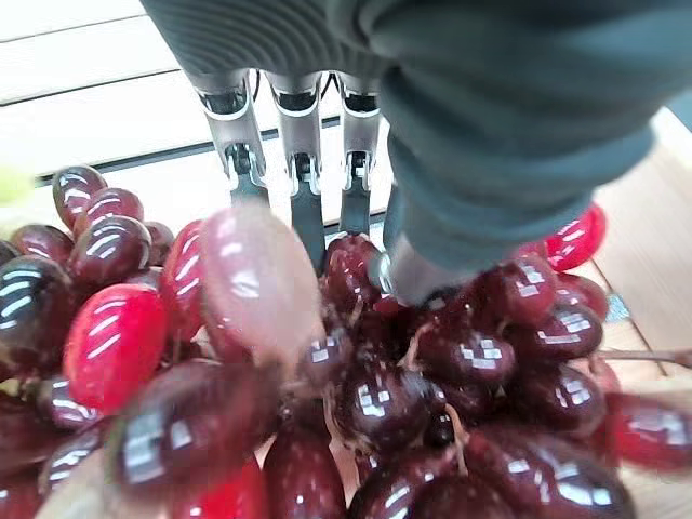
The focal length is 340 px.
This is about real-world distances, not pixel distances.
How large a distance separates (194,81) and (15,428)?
105 mm

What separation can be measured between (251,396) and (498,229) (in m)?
0.066

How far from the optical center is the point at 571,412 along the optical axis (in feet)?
0.286

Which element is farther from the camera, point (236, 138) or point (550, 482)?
point (236, 138)

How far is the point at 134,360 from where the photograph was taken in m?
0.087

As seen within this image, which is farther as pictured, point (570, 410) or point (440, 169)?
point (570, 410)

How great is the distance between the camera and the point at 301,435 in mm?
92

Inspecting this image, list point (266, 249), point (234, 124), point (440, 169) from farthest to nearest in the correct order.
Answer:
point (234, 124), point (266, 249), point (440, 169)

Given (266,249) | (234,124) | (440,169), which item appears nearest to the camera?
(440,169)

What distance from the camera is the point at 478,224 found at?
6.5 centimetres

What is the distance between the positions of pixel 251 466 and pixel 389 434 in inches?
1.37

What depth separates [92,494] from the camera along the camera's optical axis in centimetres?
6.5

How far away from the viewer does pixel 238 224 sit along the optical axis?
83 millimetres

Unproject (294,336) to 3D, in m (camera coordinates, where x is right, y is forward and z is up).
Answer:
(-0.015, 0.087, -0.015)

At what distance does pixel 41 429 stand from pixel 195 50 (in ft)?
0.342

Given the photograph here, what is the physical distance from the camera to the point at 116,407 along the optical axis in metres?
0.085

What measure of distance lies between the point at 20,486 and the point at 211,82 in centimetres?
11.9

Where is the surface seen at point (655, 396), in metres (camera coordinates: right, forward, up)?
(0.084, 0.094, -0.033)

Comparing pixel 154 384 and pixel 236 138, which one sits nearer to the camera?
pixel 154 384

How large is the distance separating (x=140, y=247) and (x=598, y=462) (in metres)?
0.137

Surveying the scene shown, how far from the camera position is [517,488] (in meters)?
0.076

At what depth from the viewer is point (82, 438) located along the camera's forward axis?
84 mm

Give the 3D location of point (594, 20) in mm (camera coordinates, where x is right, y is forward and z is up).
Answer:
(27, 38, 29)
